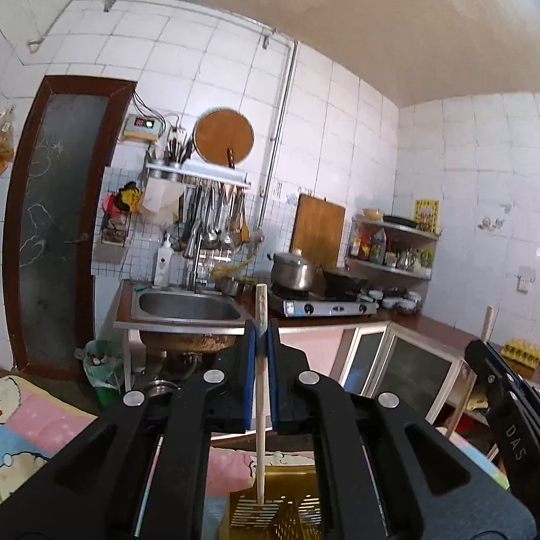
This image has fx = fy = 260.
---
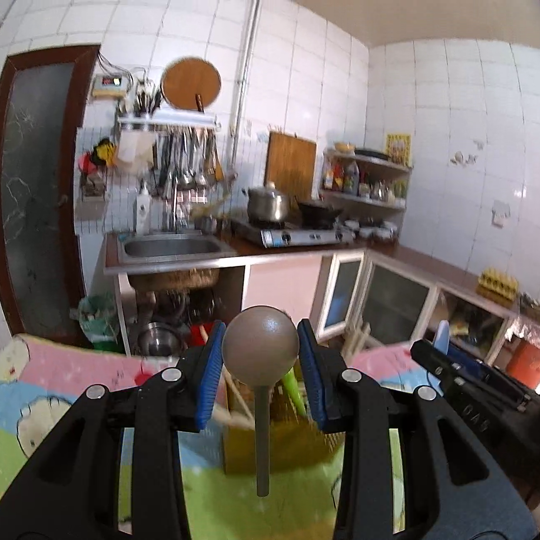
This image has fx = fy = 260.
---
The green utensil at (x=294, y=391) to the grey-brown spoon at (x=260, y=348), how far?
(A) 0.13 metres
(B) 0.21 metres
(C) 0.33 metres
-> (B) 0.21 metres
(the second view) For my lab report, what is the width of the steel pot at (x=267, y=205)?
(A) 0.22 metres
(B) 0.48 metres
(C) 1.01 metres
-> (A) 0.22 metres
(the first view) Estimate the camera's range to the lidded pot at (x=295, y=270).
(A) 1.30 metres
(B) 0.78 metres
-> (A) 1.30 metres
